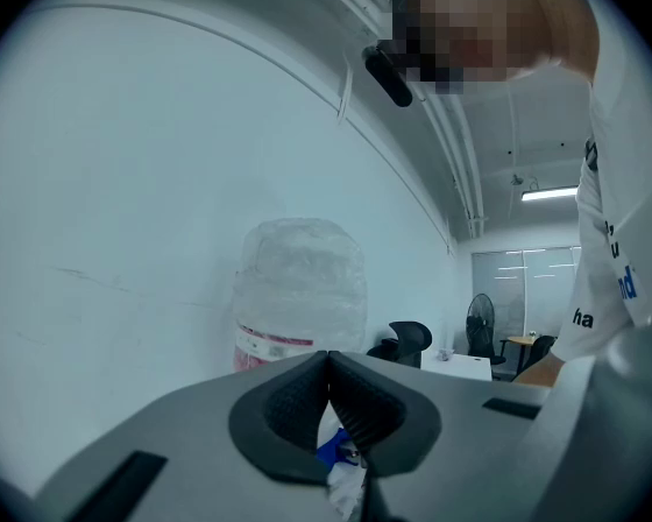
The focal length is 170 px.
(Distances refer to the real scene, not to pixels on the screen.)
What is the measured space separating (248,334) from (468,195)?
284.6 centimetres

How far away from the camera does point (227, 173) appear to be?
1.287ft

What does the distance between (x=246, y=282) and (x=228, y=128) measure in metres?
0.46

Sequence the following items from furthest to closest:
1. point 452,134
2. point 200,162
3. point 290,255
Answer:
point 452,134
point 200,162
point 290,255

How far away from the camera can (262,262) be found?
0.25 m

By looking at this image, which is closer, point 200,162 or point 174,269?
point 174,269

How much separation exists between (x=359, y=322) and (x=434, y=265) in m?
1.79

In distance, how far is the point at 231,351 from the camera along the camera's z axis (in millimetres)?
358

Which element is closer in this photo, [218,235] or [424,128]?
[218,235]

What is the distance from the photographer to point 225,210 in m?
0.39

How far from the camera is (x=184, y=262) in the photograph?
315mm

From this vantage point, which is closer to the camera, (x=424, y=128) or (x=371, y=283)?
(x=371, y=283)

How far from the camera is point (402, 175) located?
47.80 inches

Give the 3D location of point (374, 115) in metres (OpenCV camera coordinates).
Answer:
(0.354, -1.066, 1.058)

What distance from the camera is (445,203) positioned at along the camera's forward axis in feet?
8.02

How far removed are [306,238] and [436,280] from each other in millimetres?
1919

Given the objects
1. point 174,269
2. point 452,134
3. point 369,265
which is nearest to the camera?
point 174,269

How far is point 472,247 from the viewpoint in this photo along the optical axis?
3.16 m

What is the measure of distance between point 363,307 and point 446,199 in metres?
3.09

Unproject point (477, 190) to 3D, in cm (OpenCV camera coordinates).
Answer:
(197.8, -93.4, 179.1)

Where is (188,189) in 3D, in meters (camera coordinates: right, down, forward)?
(-0.315, -0.167, 0.325)

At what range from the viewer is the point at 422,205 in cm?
151.8

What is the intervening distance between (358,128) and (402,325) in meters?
1.07
